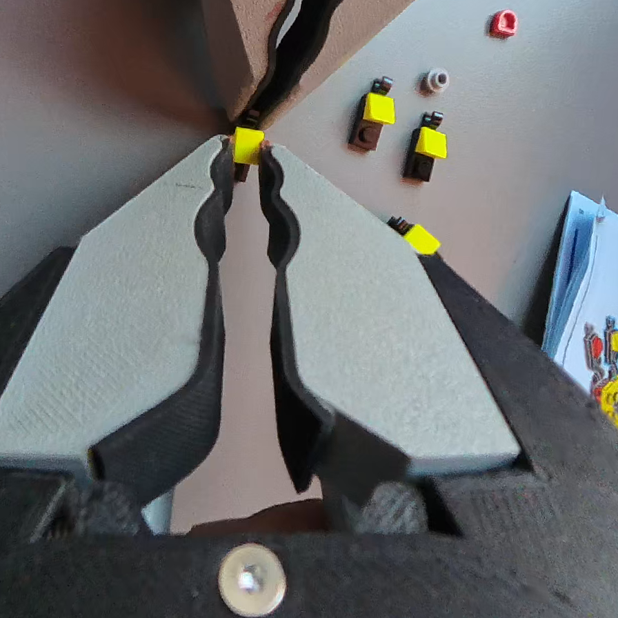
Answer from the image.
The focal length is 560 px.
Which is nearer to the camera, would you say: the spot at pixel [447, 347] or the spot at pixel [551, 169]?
the spot at pixel [447, 347]
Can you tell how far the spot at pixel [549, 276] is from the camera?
20.9 centimetres
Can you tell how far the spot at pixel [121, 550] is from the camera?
5.6 centimetres
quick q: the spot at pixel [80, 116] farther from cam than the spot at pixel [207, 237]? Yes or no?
yes
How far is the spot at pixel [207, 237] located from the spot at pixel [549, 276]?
14.9 centimetres
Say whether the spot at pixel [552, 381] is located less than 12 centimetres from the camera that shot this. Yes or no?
yes
